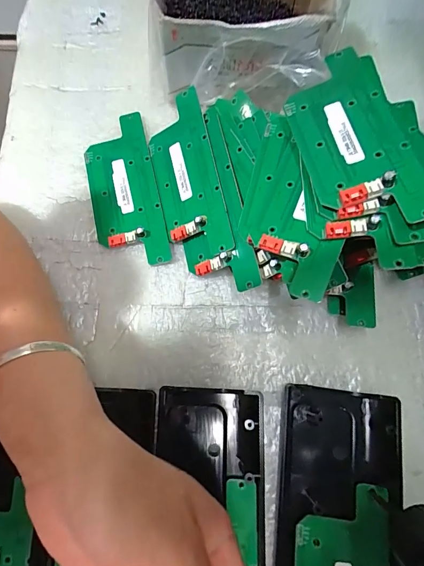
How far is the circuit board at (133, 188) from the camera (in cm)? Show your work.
Edge pixels: (121, 116), (155, 265)
True span ≈ 12.4 cm
Span in the image = sqrt((155 - 121)^2 + (265 - 116)^2) = 153 px
Focal length ≈ 350 px
Depth = focal length * true span / span in the image = 350 * 12.4 / 153 = 28.4 cm
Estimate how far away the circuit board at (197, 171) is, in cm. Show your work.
Edge pixels: (176, 96), (216, 254)
True span ≈ 12.7 cm
Span in the image = sqrt((216 - 176)^2 + (254 - 96)^2) = 163 px
Depth = focal length * true span / span in the image = 350 * 12.7 / 163 = 27.3 cm
